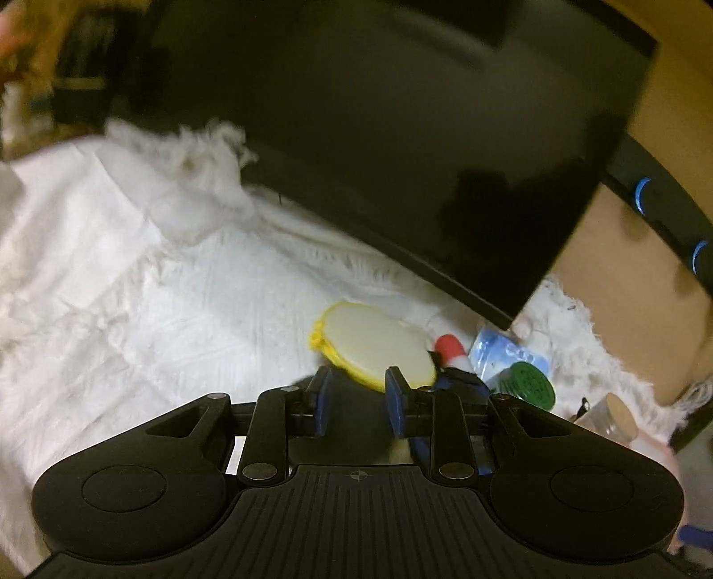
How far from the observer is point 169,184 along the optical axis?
31.0 cm

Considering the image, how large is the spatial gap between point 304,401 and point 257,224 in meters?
0.281

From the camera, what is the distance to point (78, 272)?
227 millimetres

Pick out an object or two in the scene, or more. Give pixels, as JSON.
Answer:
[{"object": "yellow-rimmed round disc", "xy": [375, 344]}]

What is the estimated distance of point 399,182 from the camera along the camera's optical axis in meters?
0.327

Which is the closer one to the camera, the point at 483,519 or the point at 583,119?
the point at 483,519

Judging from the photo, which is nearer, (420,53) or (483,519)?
(483,519)

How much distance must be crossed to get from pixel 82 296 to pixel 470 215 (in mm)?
374

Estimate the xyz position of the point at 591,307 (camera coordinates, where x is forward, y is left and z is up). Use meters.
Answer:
(0.419, -0.354, -0.024)

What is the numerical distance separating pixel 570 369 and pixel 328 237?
38.0 cm

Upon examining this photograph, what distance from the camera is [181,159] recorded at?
0.368 meters

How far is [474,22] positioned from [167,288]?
1.231ft

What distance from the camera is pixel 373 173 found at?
332mm

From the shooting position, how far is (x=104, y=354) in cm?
19.9

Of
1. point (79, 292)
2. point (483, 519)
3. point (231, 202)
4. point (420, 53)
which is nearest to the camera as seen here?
point (483, 519)

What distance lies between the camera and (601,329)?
0.424 metres

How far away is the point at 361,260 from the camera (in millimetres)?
400

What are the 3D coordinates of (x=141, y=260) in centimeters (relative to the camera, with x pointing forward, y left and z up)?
(25.5, 19.7, 2.9)
